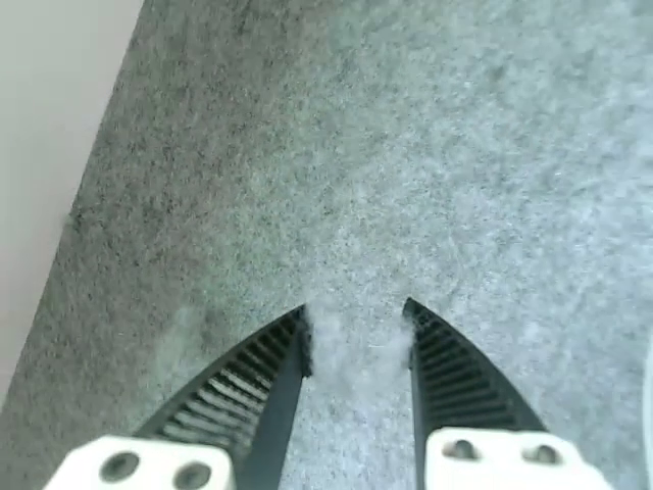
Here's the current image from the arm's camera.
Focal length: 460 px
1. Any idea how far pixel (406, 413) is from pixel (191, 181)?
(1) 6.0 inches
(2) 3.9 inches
(1) 6.0 inches
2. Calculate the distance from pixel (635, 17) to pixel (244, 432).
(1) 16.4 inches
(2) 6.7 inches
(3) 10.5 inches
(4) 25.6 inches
(2) 6.7 inches
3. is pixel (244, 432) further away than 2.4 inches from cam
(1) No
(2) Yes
(2) Yes
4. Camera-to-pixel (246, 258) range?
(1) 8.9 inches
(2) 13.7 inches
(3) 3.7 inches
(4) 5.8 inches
(1) 8.9 inches
